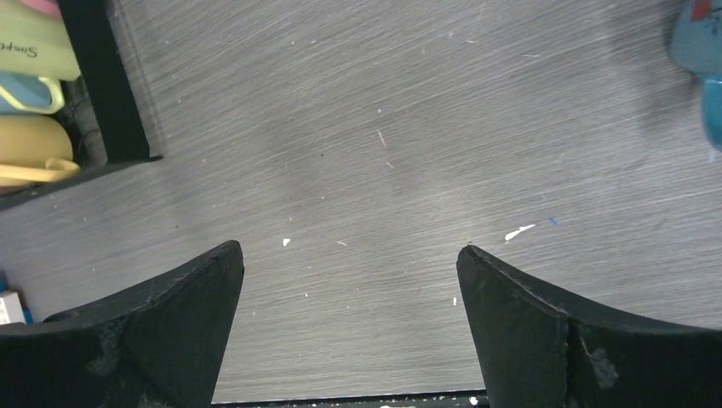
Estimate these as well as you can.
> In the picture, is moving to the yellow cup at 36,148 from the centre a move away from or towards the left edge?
towards
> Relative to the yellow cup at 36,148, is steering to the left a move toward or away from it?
toward
